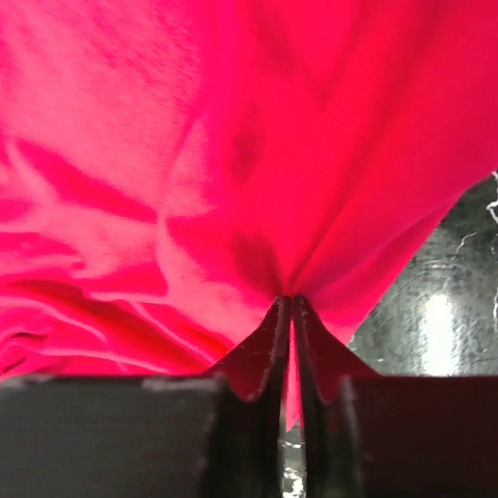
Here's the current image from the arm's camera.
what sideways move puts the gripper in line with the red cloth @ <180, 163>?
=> Close to 3.4 cm to the left.
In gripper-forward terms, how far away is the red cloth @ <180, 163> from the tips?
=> About 2.2 cm, forward only.
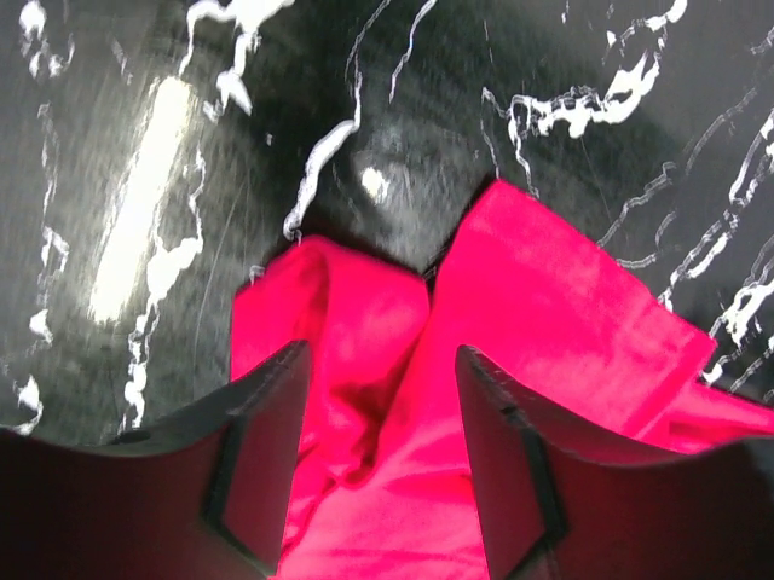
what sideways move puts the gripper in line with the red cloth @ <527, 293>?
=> Close to 6.5 cm to the right.
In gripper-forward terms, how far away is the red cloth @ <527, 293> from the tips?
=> About 5.9 cm, forward only.
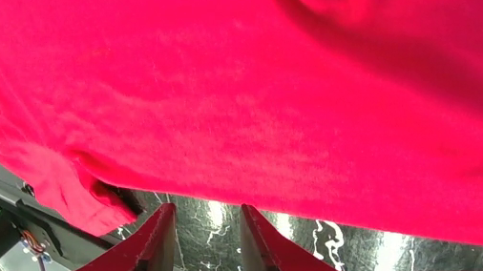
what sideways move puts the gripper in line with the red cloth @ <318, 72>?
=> Close to 5.1 cm to the right.
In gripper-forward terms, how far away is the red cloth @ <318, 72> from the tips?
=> About 5.9 cm, forward only.
